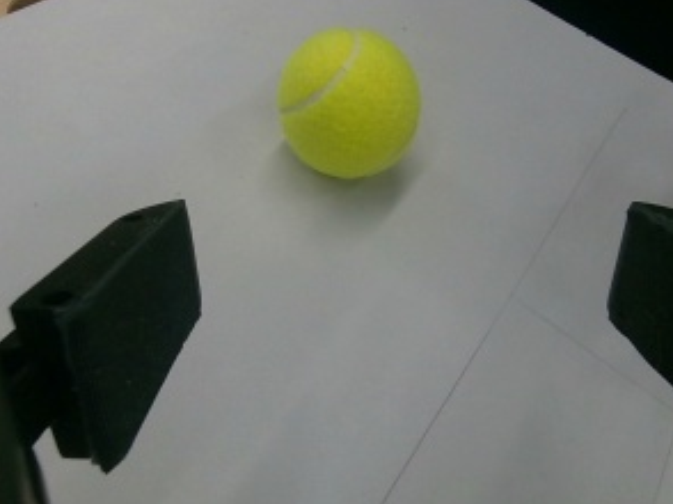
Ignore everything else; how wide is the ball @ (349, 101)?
Roughly 6 centimetres.
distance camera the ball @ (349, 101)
Estimated at 20 centimetres.
